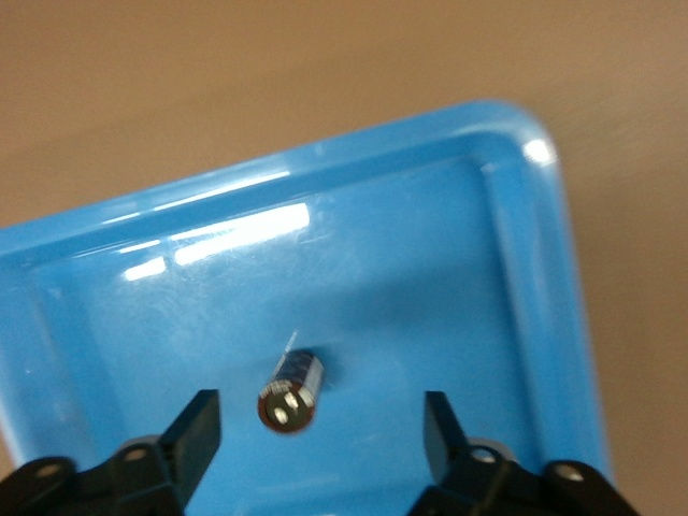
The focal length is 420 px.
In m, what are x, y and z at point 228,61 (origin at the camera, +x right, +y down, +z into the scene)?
(-0.066, -0.112, 0.231)

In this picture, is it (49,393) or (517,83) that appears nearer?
(517,83)

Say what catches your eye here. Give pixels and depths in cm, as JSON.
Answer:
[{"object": "capacitor", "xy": [290, 389], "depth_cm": 20.7}]

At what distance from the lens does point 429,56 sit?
0.226 m

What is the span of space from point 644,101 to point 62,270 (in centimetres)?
34.9

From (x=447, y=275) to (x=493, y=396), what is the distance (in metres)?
0.080

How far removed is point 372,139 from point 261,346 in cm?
13.9

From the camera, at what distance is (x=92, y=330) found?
0.846 ft

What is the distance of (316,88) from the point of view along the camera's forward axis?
0.757ft

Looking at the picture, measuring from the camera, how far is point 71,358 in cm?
26.1

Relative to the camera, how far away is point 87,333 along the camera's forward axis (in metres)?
0.258

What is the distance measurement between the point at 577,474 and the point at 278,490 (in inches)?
8.70

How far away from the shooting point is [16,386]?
0.241 meters

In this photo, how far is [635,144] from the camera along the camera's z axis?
0.228m

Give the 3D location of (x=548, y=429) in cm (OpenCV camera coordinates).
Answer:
(11.9, 9.9, 24.5)

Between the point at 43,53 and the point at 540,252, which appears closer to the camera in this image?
the point at 540,252

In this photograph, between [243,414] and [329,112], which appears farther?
[243,414]

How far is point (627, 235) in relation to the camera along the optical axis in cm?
23.5
